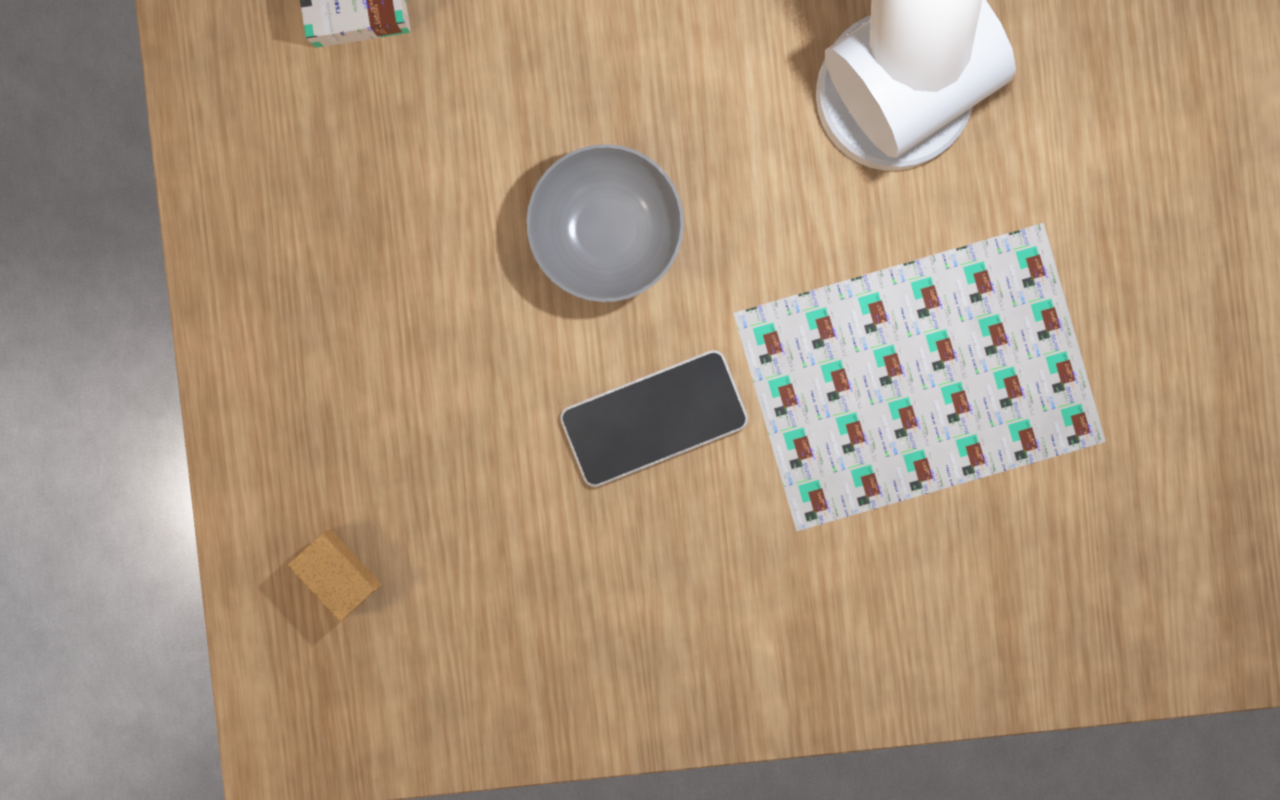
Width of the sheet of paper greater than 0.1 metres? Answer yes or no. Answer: Yes
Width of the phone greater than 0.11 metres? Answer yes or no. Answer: No
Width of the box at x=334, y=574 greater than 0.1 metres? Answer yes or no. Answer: No
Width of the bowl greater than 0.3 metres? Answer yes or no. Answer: No
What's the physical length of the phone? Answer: 0.16 metres or so.
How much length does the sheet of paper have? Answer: Somewhere around 0.30 metres.
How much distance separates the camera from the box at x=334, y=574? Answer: Estimated at 1.28 metres.
